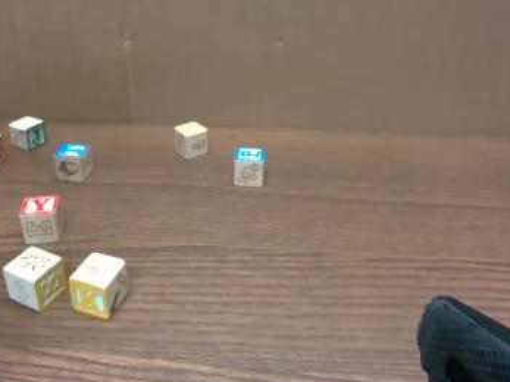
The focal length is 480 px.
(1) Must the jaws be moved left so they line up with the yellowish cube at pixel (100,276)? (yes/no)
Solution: Yes
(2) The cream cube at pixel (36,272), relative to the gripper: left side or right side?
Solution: Going by the photo, left.
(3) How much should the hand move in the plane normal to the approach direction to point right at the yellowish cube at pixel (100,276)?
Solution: Move the gripper 6.5 cm left and 14.9 cm down.
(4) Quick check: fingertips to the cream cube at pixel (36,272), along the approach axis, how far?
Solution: 19.4 cm or so.
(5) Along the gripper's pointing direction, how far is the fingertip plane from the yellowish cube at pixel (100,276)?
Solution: Around 18.8 cm to go.
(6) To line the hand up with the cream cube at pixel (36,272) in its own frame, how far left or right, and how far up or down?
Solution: The alignment correction needed for the cream cube at pixel (36,272) in the end effector's frame is 11.2 cm left and 15.1 cm down.
